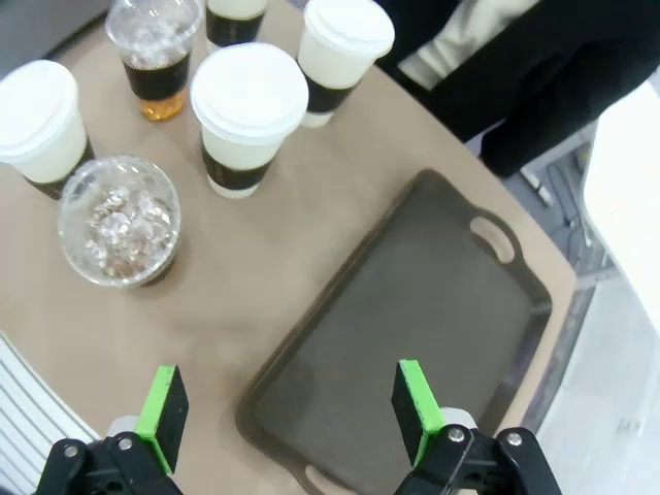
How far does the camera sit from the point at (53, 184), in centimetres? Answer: Roughly 25.6 cm.
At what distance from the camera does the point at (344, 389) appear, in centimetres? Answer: Roughly 39.1 cm.
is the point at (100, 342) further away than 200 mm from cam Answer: Yes.
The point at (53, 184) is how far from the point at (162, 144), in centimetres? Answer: Roughly 15.3 cm.
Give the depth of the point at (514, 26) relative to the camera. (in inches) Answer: Roughly 14.7 in.
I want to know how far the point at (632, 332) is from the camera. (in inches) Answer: Roughly 56.1 in.
